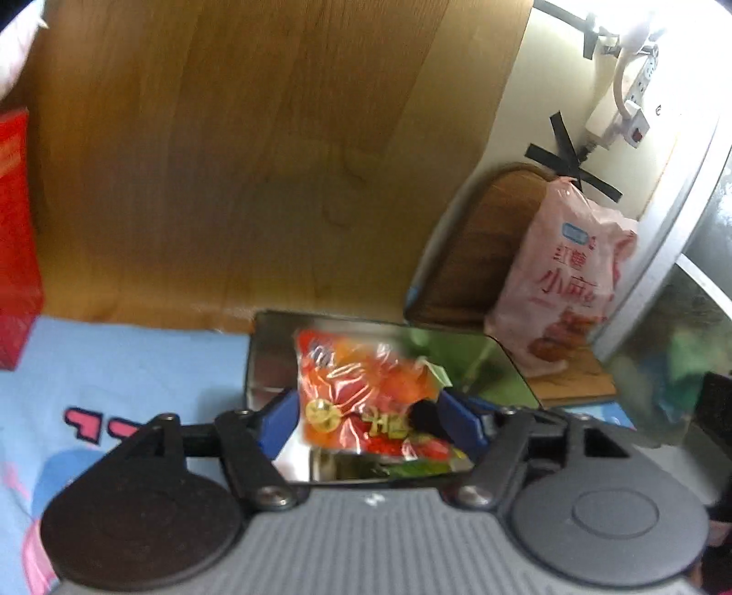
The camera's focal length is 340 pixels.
**Question:** Now find how far the metal tin @ [274, 347] is from pixel [226, 379].
(A) 4.4 centimeters (B) 8.2 centimeters
**Answer:** B

**Question:** Figure out whether pixel [519, 191] or the metal tin @ [274, 347] is nearer the camera.
(A) the metal tin @ [274, 347] (B) pixel [519, 191]
**Answer:** A

**Question:** What's the range from the camera to pixel [617, 409]?
(A) 13.5 centimeters (B) 23.5 centimeters (C) 41.0 centimeters (D) 71.6 centimeters
**Answer:** C

